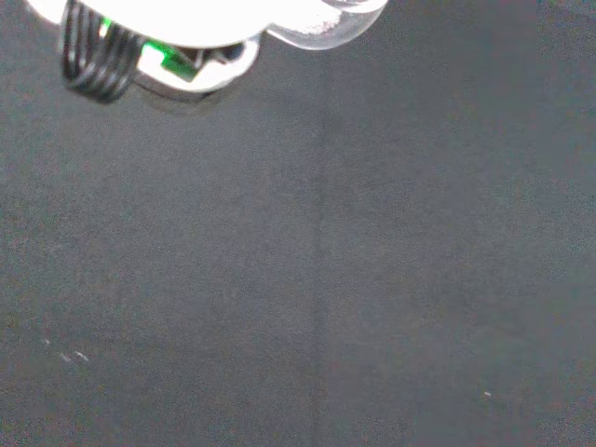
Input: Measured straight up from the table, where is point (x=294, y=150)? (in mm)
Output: 0 millimeters
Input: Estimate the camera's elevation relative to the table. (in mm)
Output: 239 millimeters
